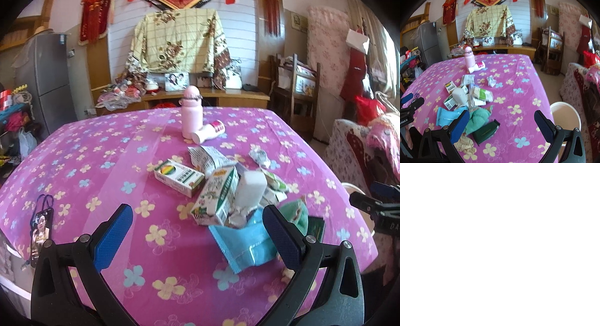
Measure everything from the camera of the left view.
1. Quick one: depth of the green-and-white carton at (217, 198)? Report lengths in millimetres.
Approx. 236 mm
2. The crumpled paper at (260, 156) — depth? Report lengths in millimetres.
Approx. 369 mm
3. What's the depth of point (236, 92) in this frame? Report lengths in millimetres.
Approx. 1429 mm
